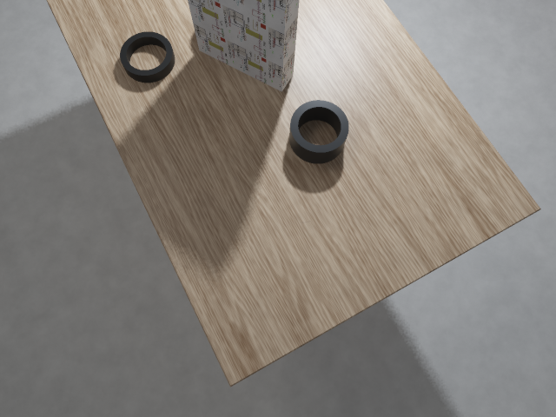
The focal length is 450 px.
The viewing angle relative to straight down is 18°.
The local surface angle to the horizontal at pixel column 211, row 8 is 90°.
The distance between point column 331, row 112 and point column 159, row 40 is 36.6 centimeters.
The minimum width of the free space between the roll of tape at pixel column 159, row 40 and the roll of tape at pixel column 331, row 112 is 26.3 centimeters.
